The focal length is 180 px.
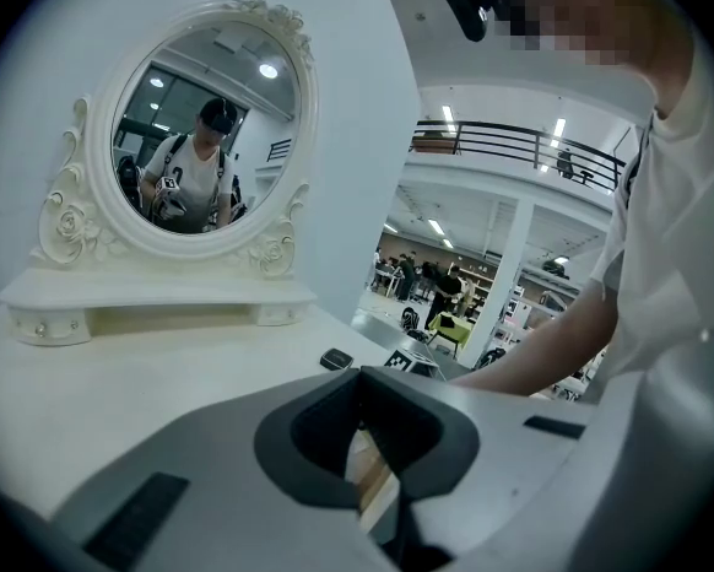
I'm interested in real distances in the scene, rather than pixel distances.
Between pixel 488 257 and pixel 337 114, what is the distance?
204.06 inches

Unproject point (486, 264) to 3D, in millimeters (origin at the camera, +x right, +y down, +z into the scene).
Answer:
(3410, -536, 4292)

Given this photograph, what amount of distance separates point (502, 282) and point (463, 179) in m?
1.45

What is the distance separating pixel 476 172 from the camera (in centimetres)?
195.0

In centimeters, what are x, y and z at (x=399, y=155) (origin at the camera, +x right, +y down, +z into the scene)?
(22.9, -70.3, 85.4)

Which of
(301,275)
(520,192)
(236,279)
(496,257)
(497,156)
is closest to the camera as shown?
(236,279)

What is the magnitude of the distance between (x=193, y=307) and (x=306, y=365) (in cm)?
31.8

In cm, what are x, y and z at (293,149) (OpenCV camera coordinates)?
(-18.5, -39.6, 44.6)

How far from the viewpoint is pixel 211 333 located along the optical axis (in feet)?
1.17

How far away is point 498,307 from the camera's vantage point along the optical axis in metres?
1.97

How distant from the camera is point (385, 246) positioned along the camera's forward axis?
16.943ft

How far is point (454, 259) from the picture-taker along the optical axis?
15.317 ft

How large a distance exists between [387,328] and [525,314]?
366.8 cm

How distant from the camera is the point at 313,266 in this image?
0.69 meters

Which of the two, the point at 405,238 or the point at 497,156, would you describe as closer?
the point at 497,156

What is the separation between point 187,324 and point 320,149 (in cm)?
61.4

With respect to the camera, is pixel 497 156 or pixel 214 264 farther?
pixel 497 156

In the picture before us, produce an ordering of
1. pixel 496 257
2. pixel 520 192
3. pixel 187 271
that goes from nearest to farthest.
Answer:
pixel 187 271, pixel 520 192, pixel 496 257

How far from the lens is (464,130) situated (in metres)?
2.15

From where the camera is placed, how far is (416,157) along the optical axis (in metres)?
2.33

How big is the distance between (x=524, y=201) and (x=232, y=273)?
2871 mm

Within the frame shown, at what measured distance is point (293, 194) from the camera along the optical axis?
1.613ft

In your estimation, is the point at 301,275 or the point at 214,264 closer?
the point at 214,264
